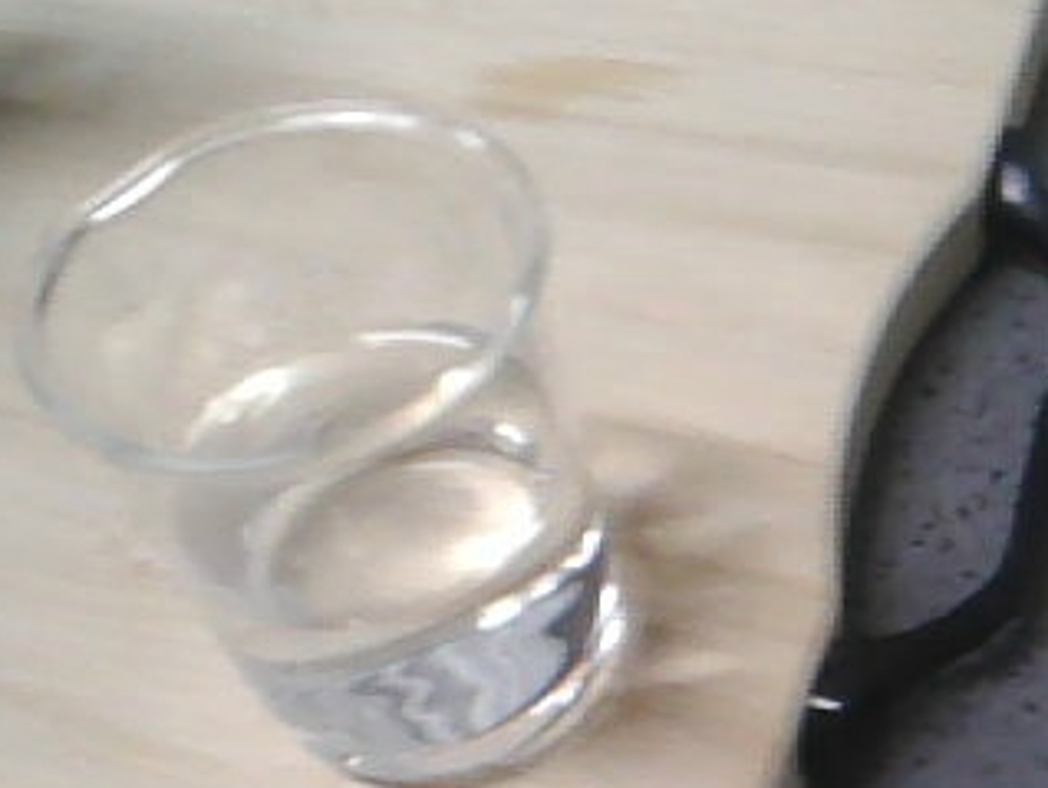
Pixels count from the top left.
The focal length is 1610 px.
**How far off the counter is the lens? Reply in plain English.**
The camera is at 0.172 metres.

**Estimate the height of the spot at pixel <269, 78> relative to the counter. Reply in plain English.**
Its height is 0.017 metres.

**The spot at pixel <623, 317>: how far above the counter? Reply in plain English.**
Its height is 0.017 metres.

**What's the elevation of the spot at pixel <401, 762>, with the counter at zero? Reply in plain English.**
It's 0.024 metres up.

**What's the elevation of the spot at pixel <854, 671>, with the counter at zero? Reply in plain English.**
It's 0.015 metres up.

